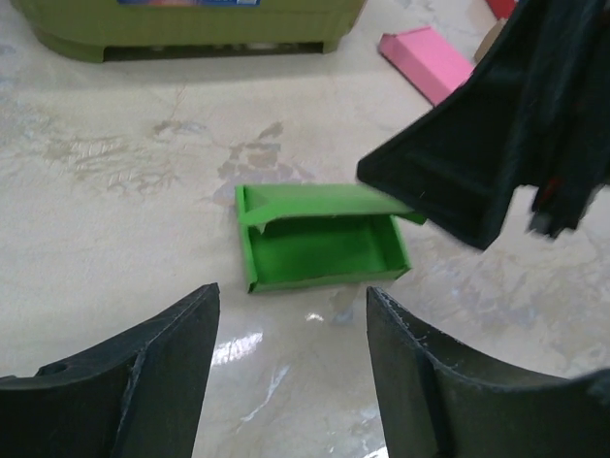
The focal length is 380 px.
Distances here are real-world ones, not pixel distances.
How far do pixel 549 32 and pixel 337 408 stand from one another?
0.237 metres

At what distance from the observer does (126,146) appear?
12.24 inches

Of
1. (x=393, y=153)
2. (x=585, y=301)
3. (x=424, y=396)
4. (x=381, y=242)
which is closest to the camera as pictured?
(x=424, y=396)

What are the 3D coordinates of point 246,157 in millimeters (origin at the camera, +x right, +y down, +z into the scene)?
(-52, -64, 340)

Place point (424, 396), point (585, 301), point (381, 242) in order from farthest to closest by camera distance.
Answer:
point (585, 301)
point (381, 242)
point (424, 396)

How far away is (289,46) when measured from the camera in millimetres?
439

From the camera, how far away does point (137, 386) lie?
78 mm

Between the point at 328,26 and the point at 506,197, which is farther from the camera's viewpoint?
the point at 328,26

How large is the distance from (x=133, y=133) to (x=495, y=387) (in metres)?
0.335

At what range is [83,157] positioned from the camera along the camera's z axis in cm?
29.5

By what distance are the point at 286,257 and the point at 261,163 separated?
95 mm

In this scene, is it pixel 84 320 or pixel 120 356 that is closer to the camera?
pixel 120 356

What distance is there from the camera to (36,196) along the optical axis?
0.884ft

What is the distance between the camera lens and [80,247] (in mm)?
260

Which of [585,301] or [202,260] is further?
[585,301]

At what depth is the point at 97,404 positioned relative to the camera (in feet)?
0.207

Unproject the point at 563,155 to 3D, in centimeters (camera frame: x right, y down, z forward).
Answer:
(9.4, -2.7, 13.4)

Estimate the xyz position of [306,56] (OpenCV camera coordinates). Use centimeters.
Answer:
(0.2, -20.0, 43.9)

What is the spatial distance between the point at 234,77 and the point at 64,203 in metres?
0.205

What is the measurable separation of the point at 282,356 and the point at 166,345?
0.593 ft

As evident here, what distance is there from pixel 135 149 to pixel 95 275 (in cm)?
11.2

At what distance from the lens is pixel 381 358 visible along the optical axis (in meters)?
0.117

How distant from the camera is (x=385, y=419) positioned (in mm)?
111
